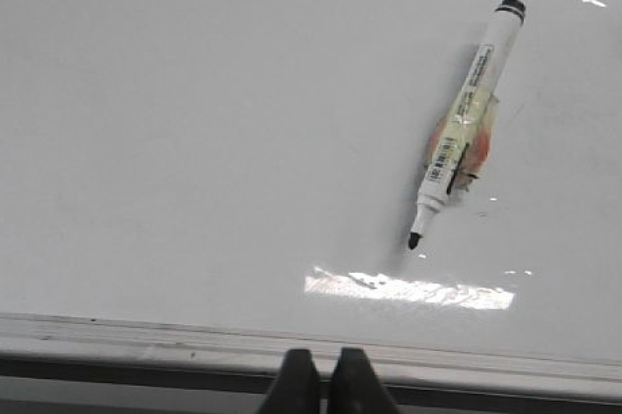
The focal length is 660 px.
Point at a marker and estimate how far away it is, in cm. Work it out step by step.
Location: (471, 110)
Edge pixels: (409, 247), (521, 5)
Size in the image = sqrt((521 - 409)^2 + (247 - 5)^2) = 267 px
Physical size ≈ 13.4 cm
Depth = focal length * physical size / size in the image = 660 * 13.4 / 267 = 33.1 cm
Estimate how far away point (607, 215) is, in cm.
34.4
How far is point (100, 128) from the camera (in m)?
0.32
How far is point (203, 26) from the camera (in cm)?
33.8
